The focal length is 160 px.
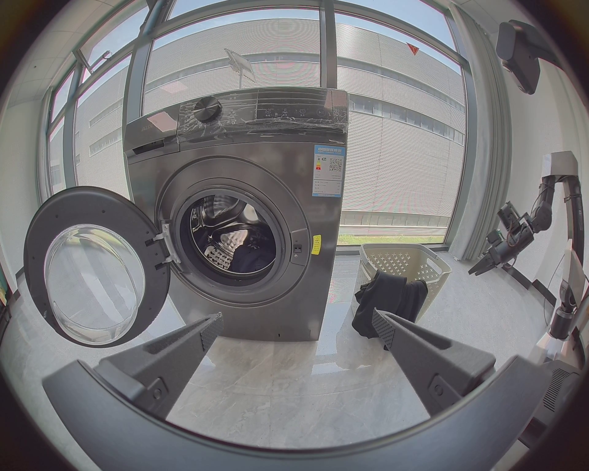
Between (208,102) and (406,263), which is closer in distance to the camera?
(208,102)

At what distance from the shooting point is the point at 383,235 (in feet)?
4.275

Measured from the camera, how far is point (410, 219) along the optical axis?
1247 millimetres

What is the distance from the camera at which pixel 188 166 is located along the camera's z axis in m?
0.314

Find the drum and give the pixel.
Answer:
[233,235]

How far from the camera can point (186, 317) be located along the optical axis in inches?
21.46

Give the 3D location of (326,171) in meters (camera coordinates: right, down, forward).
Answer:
(0.069, -0.136, 0.323)

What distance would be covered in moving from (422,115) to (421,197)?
700mm

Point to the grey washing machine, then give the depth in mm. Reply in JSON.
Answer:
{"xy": [258, 141], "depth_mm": 295}

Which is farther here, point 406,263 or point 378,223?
point 378,223

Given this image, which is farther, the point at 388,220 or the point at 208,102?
the point at 388,220

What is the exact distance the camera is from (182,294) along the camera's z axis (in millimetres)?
482

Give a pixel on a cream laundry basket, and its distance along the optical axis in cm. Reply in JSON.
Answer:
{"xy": [430, 265], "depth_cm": 61.1}

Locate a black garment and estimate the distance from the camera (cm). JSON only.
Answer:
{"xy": [389, 294], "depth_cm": 45.8}

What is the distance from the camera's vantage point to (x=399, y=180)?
1.100 metres

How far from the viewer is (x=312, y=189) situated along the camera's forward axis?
339 mm

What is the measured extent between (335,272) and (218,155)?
0.971 meters

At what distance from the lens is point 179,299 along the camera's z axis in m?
0.494

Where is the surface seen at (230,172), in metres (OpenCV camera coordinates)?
(-0.141, -0.140, 0.328)

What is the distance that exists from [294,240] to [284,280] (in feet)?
0.429

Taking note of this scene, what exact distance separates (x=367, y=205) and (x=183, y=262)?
4.031 ft
